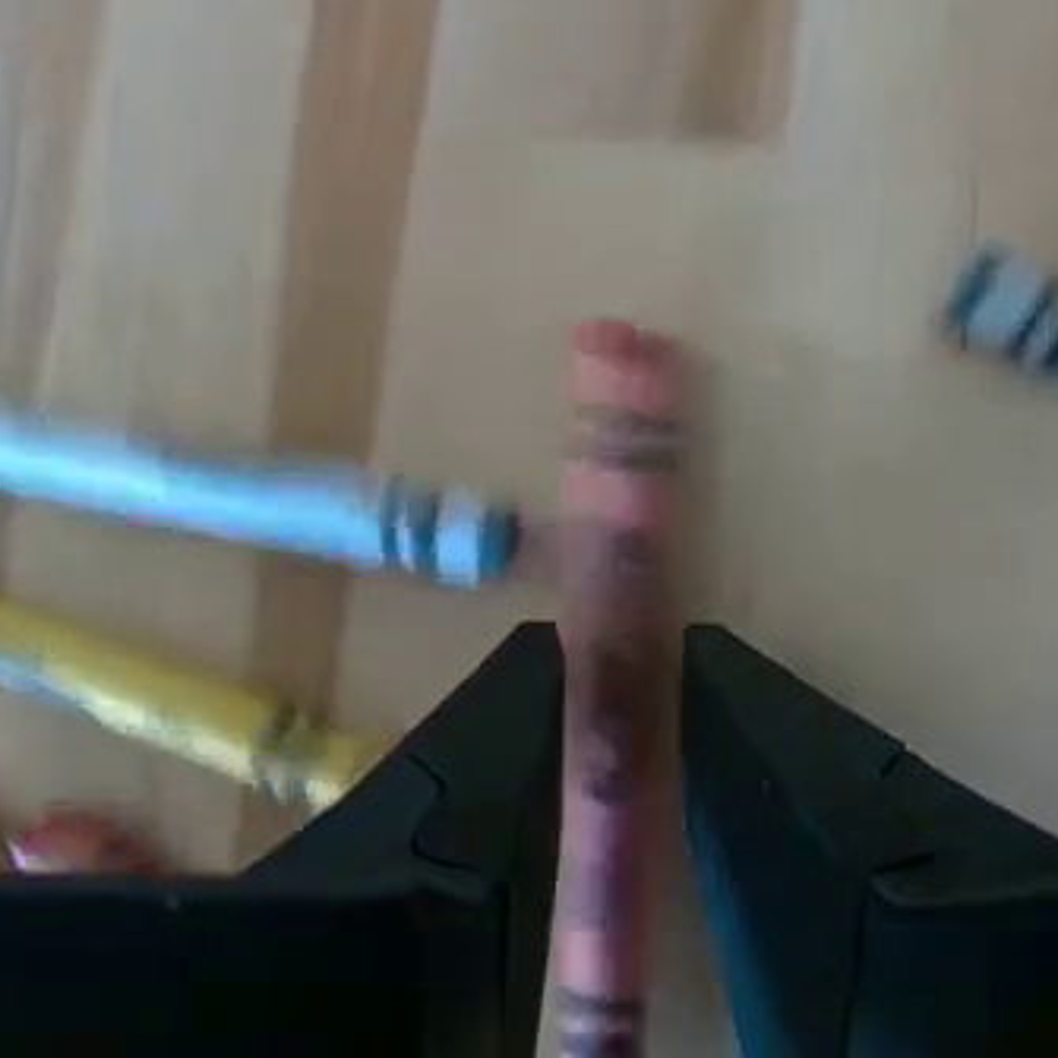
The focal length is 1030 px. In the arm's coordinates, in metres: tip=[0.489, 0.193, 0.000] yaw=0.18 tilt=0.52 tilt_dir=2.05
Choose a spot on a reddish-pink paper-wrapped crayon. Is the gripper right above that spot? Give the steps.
Reddish-pink paper-wrapped crayon: pixel (617, 598)
Going straight down, the gripper lands at: (633, 675)
Error right in the picture: about -0.002 m
Error up in the picture: about 0.008 m
Picture right, in the arm's axes = (cos(yaw), sin(yaw)) = (cos(0.18), sin(0.18)) = (0.984, 0.179)
Picture up, in the arm's axes = (-sin(yaw), cos(yaw)) = (-0.179, 0.984)
Move = error right * picture right + error up * picture up = -0.002 * (0.984, 0.179) + 0.008 * (-0.179, 0.984) = (-0.003, 0.008) m
Goal = tip + move = (0.489, 0.193) + (-0.003, 0.008) = (0.486, 0.201) m
Distance to move = sqrt((-0.003)^2 + 0.008^2) = 0.009 m
Lined up (within 0.02 m)? 0.009 < 0.02, so yes
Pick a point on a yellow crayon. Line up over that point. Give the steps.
Yellow crayon: pixel (61, 655)
Going straight down, the gripper lands at: (633, 675)
Error right in the picture: about -0.066 m
Error up in the picture: about 0.002 m
Picture right, in the arm's axes = (cos(yaw), sin(yaw)) = (cos(0.18), sin(0.18)) = (0.984, 0.179)
Picture up, in the arm's axes = (-sin(yaw), cos(yaw)) = (-0.179, 0.984)
Move = error right * picture right + error up * picture up = -0.066 * (0.984, 0.179) + 0.002 * (-0.179, 0.984) = (-0.065, -0.010) m
Goal = tip + move = (0.489, 0.193) + (-0.065, -0.010) = (0.424, 0.183) m
Distance to move = sqrt((-0.065)^2 + (-0.010)^2) = 0.066 m
Lined up to begin with (within 0.02 m)? 0.066 >= 0.02, so no
